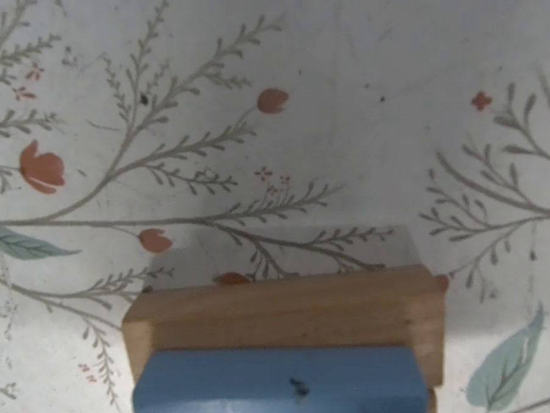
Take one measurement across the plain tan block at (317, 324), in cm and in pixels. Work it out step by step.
Real size ~ 7.5 cm
Edges: (123, 320), (444, 327)
Size in pixels = sqrt((444 - 123)**2 + (327 - 320)**2) = 321 px
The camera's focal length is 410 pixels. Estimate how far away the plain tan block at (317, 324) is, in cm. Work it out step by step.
Depth = focal length * real size / size in pixels = 410 * 7.5 / 321 = 9.6 cm
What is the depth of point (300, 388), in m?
0.09
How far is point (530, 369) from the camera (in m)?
0.11
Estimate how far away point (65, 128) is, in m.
0.10
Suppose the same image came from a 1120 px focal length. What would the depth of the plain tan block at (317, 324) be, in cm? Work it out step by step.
Depth = focal length * real size / size in pixels = 1120 * 7.5 / 321 = 26.2 cm
